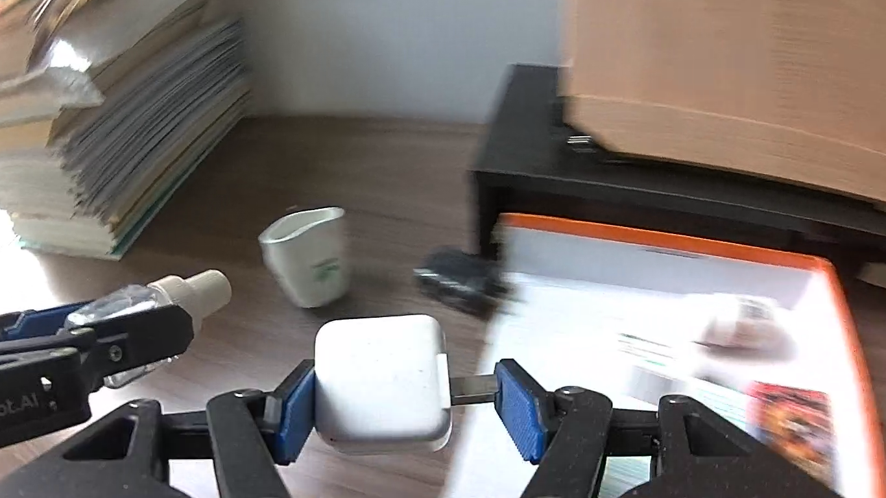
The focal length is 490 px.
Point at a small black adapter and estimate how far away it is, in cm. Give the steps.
Location: (455, 283)
Edge pixels: (421, 264), (509, 298)
Size in pixels = sqrt((509 - 421)**2 + (298 - 264)**2) = 94 px
Physical size ~ 6.1 cm
Depth = focal length * physical size / size in pixels = 490 * 6.1 / 94 = 31.8 cm
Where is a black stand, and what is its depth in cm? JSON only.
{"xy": [663, 188], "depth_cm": 25.8}
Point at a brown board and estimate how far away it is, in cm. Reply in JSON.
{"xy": [741, 13], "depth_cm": 24.1}
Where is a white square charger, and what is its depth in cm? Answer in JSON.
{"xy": [381, 393], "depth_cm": 12.4}
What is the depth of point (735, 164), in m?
0.248
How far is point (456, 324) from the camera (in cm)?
30.0
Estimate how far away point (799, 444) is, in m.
0.176
